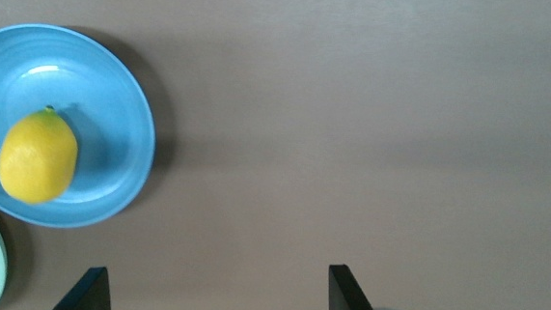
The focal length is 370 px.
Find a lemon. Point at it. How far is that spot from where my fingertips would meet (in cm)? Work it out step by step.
Where the fingertips would meet: at (219, 270), depth ~ 16.4 cm
Lemon: at (38, 156), depth ~ 32.6 cm
Ahead = object depth - fingertip depth = 32.6 - 16.4 = 16.2 cm
Right of the fingertips ~ -17.0 cm
Down from the fingertips ~ -4.0 cm
Total distance = sqrt(ahead**2 + right**2 + down**2) = sqrt(16.2**2 + (-17.0)**2 + (-4.0)**2) = 23.8 cm
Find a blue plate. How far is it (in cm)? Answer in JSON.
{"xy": [117, 95], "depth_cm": 35.8}
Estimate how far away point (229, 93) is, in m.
0.368
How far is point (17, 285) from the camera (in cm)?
43.0
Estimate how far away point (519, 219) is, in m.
0.404
